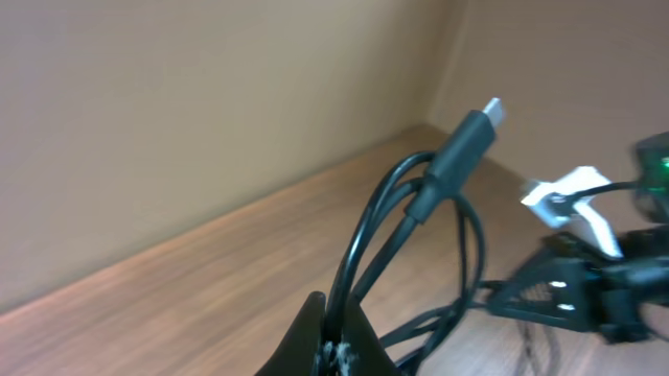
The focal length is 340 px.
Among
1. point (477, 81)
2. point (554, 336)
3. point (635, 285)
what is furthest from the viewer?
point (477, 81)

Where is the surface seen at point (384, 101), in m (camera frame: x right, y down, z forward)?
(0.127, -0.226, 0.880)

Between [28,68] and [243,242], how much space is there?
0.404 metres

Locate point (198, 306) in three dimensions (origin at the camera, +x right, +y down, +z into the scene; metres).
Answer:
(-0.224, 0.193, 0.550)

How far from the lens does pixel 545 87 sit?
80.3 centimetres

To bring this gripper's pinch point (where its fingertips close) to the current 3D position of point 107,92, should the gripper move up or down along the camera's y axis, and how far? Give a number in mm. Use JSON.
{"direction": "up", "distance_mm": 162}

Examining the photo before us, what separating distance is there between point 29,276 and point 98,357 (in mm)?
174

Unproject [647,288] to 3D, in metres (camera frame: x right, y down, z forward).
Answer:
(0.240, 0.077, 0.258)

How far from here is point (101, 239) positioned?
56.4cm

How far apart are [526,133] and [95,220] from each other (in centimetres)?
96.3

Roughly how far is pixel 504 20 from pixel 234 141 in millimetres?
705

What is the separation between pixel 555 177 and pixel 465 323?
514mm

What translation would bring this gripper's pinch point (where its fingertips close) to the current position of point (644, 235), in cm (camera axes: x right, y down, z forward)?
(25.5, 0.5, 18.0)

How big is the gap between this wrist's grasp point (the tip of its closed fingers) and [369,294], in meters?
0.533

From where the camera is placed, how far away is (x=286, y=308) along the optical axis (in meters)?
0.566

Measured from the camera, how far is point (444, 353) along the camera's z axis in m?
0.538

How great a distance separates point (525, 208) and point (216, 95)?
29.20 inches

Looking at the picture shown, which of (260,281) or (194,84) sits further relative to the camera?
(260,281)

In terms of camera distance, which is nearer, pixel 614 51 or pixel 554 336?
pixel 554 336

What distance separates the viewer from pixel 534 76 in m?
0.812

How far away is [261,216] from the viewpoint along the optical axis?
0.711 meters

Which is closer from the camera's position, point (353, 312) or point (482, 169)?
point (353, 312)

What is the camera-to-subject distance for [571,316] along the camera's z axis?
0.281m

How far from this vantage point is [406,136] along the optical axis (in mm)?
1012

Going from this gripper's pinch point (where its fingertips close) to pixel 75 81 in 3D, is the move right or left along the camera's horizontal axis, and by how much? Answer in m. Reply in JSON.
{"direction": "left", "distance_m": 0.323}

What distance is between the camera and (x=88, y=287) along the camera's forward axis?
55.4 cm

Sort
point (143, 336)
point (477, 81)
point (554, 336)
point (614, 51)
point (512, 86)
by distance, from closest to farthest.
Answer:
point (143, 336), point (554, 336), point (614, 51), point (512, 86), point (477, 81)
